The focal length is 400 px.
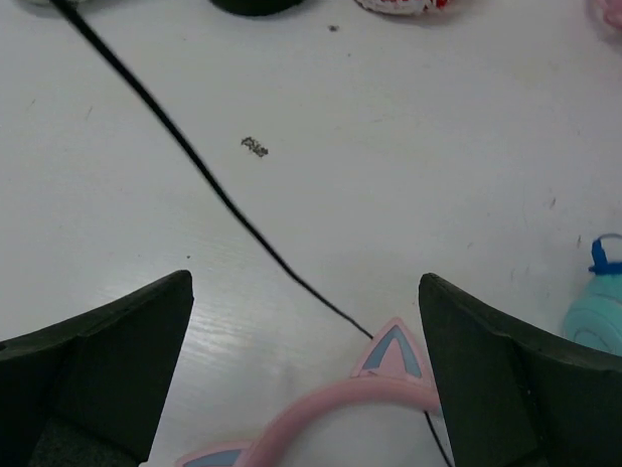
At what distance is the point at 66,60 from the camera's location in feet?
1.38

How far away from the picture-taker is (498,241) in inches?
12.29

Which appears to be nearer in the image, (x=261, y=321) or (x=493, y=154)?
(x=261, y=321)

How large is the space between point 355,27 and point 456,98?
135 millimetres

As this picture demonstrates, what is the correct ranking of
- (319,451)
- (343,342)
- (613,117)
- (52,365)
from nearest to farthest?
(52,365), (319,451), (343,342), (613,117)

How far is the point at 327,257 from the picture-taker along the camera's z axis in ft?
1.03

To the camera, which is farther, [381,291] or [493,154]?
[493,154]

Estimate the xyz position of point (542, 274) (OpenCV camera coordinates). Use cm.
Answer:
(17.9, 3.1, 29.9)

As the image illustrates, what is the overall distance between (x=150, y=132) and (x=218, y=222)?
123 millimetres

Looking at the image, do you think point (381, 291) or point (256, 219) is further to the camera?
point (256, 219)

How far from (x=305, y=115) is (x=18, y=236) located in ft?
0.90

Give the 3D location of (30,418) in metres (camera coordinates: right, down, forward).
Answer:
(-0.048, 0.032, 0.069)

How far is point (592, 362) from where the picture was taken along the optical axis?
67 millimetres

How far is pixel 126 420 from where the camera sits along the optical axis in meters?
0.10

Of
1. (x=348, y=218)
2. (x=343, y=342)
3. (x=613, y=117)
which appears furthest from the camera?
(x=613, y=117)

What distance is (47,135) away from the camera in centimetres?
38.2

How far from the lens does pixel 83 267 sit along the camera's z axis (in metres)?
0.33

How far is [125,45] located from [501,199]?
0.41 m

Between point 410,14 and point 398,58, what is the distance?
55 millimetres

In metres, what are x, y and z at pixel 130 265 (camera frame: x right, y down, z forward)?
(-0.147, 0.026, 0.323)

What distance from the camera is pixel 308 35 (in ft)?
1.36

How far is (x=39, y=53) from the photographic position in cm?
42.8

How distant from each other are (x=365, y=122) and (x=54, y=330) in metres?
0.32
